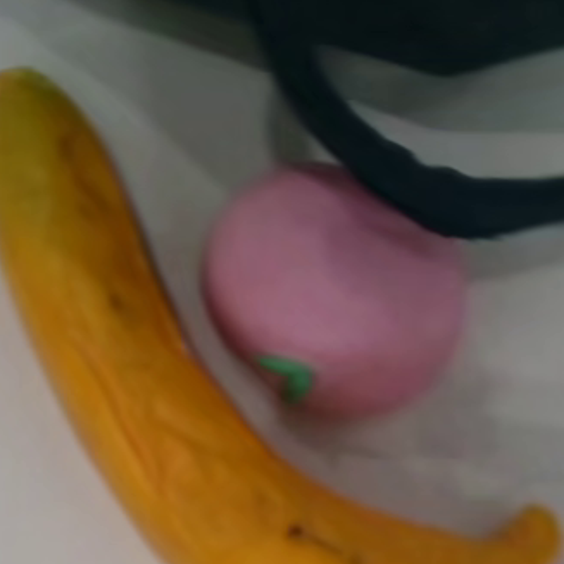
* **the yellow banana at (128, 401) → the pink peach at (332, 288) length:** 0.063 m.
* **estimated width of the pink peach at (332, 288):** 0.075 m.
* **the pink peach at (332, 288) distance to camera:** 0.285 m.
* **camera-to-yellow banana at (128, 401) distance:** 0.282 m.
